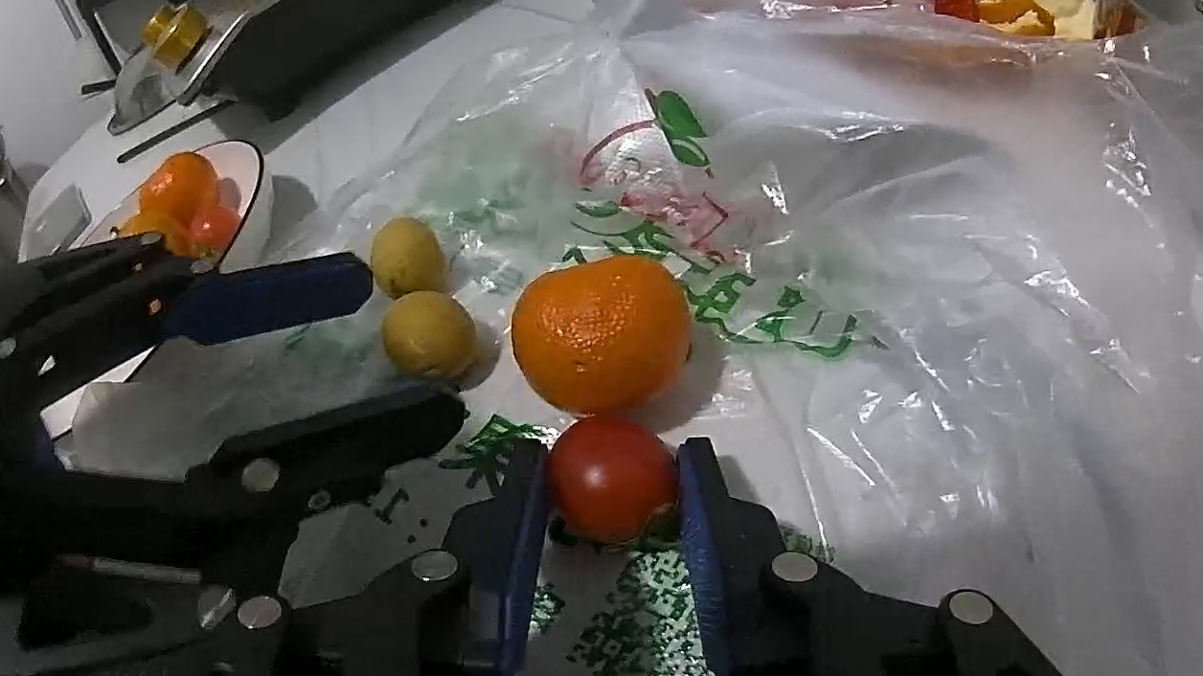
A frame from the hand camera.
Q1. If you stood behind the lens, would the small round red tomato seen at (x=610, y=470) be on your right compared to the pale yellow fruit seen at (x=429, y=332)?
A1. yes

Q2. Calling sorted(objects, key=lambda o: o.y) on pixel coordinates with y pointing down, which is first, the small round red tomato seen at (x=610, y=470) or the pale yellow fruit seen at (x=429, y=332)?
A2. the pale yellow fruit

Q3. To approach the small round red tomato seen at (x=610, y=470) from the side away from the pale yellow fruit seen at (x=429, y=332), do I come in from the left or right, in the camera view?
A3. right

